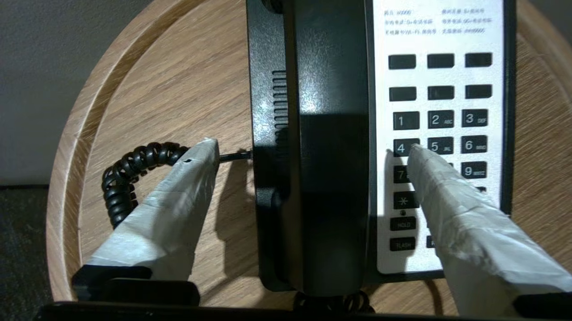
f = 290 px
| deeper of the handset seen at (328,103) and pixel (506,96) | pixel (506,96) |
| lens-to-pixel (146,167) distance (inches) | 7.5 |
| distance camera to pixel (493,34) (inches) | 6.2 |
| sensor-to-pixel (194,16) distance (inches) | 7.9 |
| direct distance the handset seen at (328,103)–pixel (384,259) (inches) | 4.0 |
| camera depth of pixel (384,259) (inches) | 6.7 |
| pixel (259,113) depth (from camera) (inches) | 6.0 |
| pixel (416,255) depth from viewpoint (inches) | 6.7 |
